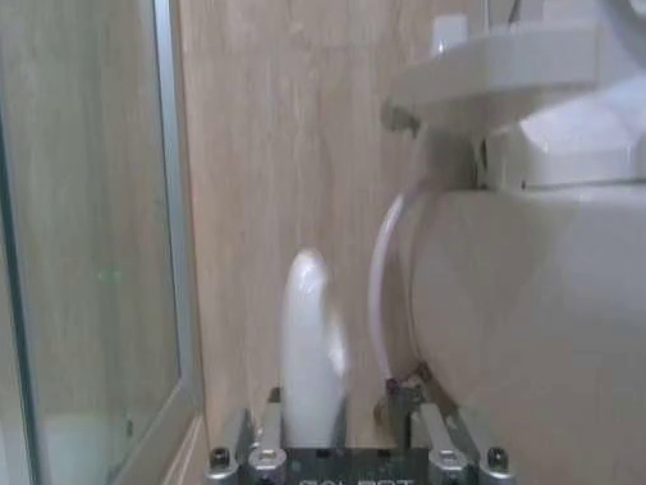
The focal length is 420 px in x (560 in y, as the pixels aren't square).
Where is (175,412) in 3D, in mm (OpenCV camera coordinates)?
(-226, 195, 624)

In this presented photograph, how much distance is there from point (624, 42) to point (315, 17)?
425mm

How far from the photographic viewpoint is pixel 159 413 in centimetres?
60.0

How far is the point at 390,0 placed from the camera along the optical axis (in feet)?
2.19

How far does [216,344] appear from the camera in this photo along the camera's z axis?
2.132 ft

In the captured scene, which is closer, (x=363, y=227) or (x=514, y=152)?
(x=514, y=152)

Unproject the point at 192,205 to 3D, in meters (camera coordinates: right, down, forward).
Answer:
(-0.203, -0.042, 0.644)

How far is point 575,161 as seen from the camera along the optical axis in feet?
1.02

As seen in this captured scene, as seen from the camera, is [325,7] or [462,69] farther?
[325,7]

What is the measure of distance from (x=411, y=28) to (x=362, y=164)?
17.6 centimetres

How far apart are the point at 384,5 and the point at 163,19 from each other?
1.111ft

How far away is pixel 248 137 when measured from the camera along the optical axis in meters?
0.67

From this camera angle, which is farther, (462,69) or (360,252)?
(360,252)

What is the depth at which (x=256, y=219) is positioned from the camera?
26.56 inches

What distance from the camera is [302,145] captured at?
0.68 meters

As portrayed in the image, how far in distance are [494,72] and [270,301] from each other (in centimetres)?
49.0

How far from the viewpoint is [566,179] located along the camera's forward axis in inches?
12.36
